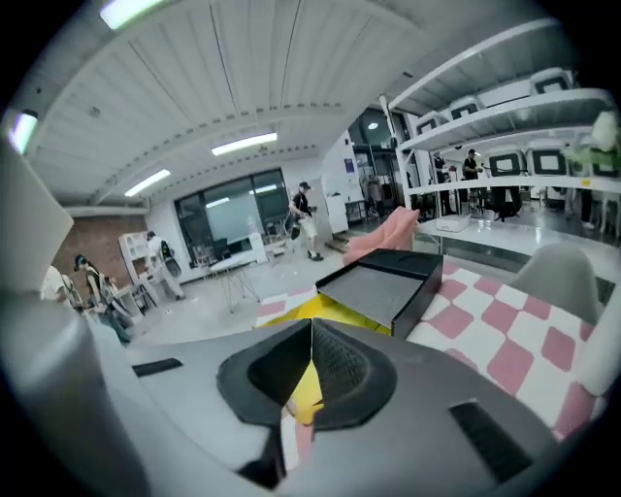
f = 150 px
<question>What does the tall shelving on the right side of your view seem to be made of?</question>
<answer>The shelving looks like it is made of white-painted metal.</answer>
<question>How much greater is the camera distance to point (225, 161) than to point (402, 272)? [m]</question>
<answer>3.0 metres</answer>
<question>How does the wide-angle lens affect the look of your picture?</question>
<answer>The picture is strongly curved like a fisheye view, with dark corners around the edges.</answer>
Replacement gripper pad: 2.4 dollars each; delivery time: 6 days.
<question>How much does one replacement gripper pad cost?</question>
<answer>2.4 dollars</answer>
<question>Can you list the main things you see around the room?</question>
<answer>Shelves, chairs, tables, people, a checkered cloth and a black tray</answer>
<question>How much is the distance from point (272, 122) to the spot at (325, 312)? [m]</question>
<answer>3.4 metres</answer>
